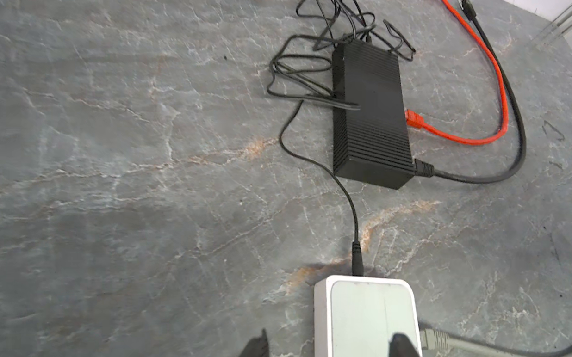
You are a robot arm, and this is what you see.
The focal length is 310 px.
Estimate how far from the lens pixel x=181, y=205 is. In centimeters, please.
22.0cm
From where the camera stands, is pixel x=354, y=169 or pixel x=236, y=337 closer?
pixel x=236, y=337
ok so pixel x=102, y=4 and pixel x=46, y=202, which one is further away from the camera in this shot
pixel x=102, y=4
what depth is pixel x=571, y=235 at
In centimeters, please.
33.7cm
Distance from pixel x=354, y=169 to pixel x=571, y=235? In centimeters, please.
30.3cm
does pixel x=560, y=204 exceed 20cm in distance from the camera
yes
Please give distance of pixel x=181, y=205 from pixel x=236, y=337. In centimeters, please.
8.7cm
